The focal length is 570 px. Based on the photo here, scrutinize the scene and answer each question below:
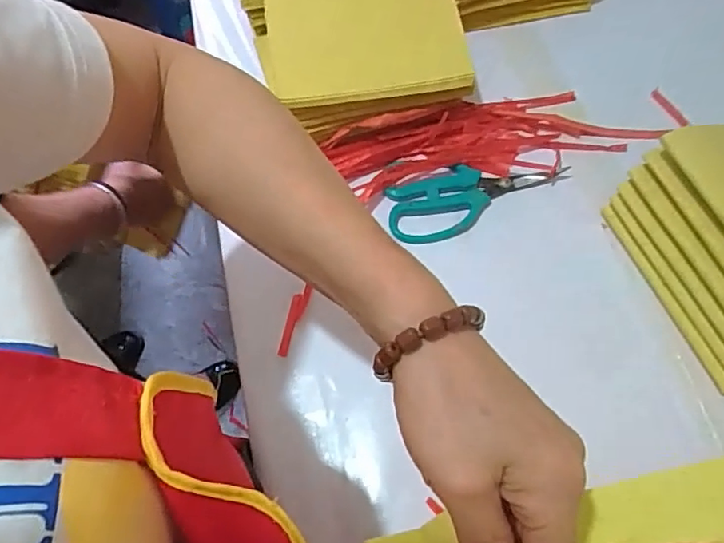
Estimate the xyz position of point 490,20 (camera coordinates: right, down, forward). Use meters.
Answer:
(0.129, -0.253, 0.570)

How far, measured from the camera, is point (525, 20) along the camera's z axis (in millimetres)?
577

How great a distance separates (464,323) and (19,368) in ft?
0.489

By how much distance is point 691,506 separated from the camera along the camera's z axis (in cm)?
25.7

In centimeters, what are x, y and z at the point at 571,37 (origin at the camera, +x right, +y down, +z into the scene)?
(21.8, -24.3, 58.8)

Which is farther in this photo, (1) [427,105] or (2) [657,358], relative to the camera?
(1) [427,105]

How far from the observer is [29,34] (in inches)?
8.19

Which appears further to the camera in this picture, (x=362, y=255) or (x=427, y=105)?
(x=427, y=105)

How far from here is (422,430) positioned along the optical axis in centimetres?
20.5

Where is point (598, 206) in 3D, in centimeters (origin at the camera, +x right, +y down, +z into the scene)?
(19.5, -5.4, 46.6)

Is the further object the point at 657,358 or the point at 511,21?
the point at 511,21

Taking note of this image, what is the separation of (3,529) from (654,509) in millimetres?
258

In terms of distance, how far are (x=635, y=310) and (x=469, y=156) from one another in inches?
7.12

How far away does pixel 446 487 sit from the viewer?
0.197 metres

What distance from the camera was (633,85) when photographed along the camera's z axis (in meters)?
0.599

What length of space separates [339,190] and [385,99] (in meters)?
0.231

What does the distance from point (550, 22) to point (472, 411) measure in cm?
51.1

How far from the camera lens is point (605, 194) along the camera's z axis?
46.9cm

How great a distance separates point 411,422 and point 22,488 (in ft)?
0.409

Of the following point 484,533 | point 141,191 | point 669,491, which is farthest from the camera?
point 141,191

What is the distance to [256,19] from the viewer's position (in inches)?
20.27

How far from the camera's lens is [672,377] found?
0.396m

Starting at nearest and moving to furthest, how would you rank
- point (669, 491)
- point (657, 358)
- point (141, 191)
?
point (669, 491) → point (657, 358) → point (141, 191)
